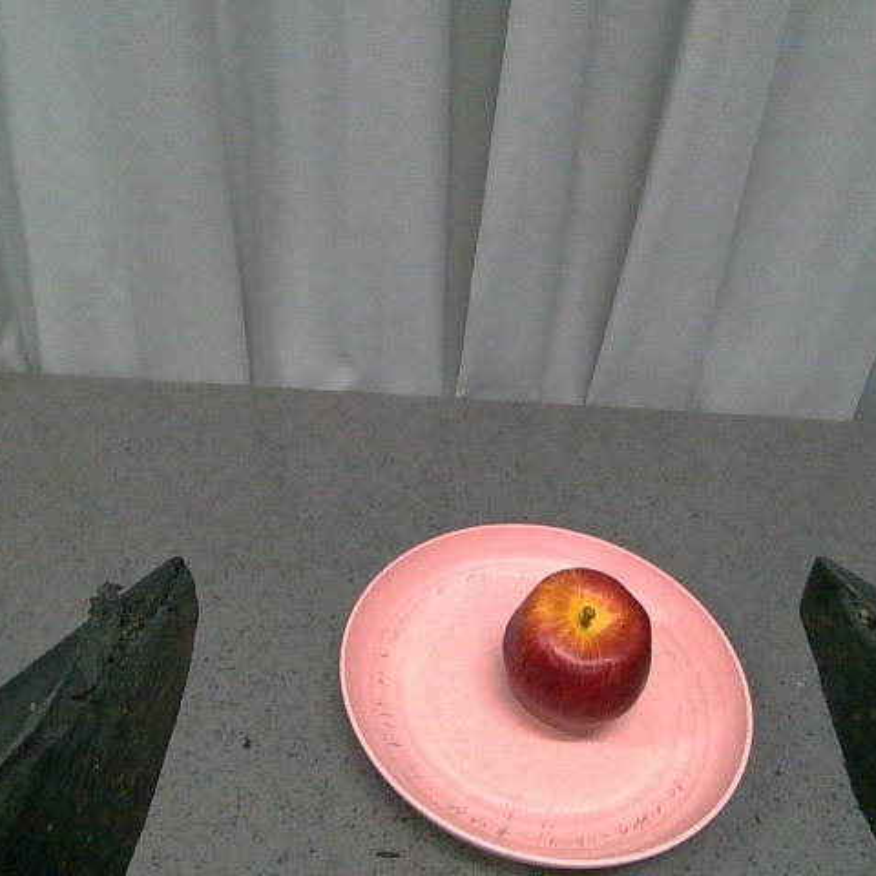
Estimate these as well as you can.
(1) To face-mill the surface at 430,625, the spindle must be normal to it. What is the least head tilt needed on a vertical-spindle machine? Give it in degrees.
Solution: 9
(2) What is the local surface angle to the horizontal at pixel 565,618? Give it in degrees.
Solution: 15
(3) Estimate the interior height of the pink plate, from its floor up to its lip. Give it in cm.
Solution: 2.3
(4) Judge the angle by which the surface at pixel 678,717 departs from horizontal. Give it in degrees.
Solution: 12
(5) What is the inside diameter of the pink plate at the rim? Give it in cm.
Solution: 21.5
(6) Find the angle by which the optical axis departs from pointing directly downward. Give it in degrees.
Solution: 57
